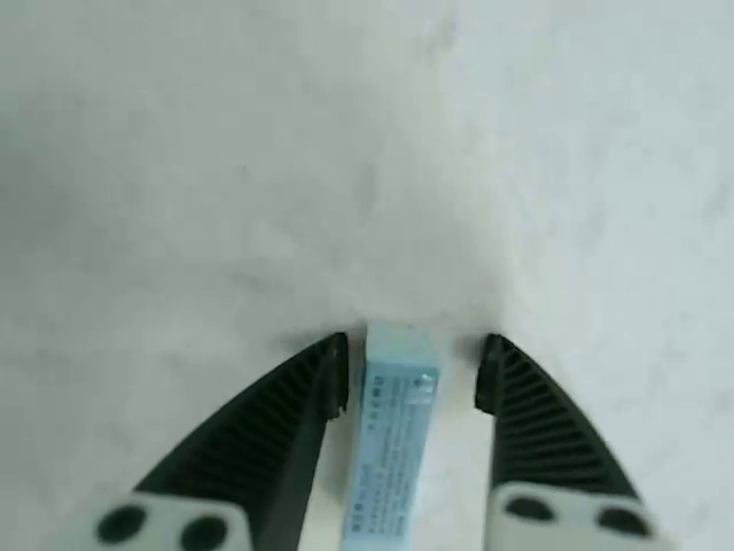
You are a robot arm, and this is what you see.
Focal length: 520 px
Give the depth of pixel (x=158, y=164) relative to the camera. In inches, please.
Approximately 4.6in.
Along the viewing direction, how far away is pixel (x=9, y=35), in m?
I'd say 0.106m.
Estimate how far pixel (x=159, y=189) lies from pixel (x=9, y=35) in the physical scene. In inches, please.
Looks like 1.7in.
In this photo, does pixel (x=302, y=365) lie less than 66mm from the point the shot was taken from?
no
